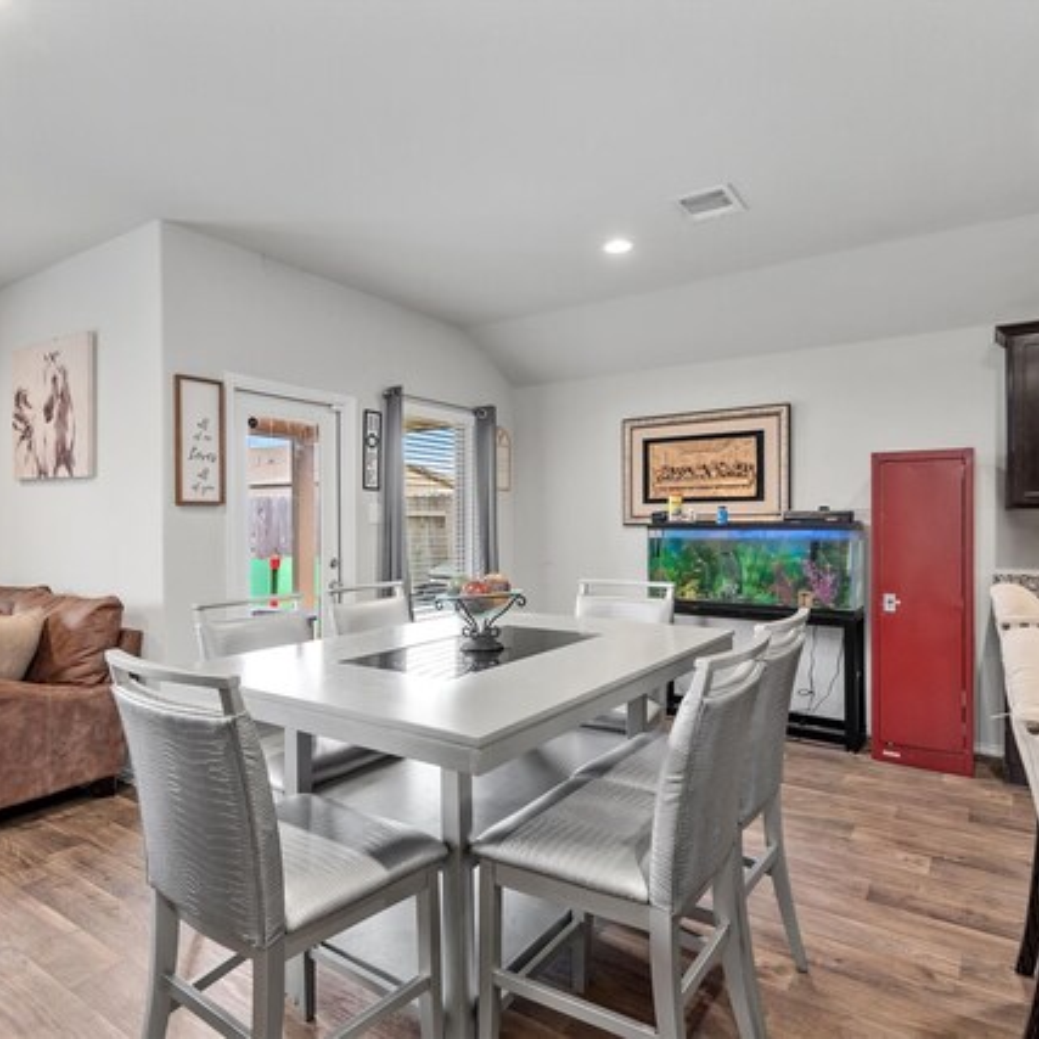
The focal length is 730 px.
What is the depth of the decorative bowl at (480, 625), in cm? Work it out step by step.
Edge pixels: (444, 602), (526, 602)
Real size: about 26.7 cm
Apparent size = 526 - 444 = 82 px
Depth = focal length * real size / apparent size = 730 * 26.7 / 82 = 237.7 cm
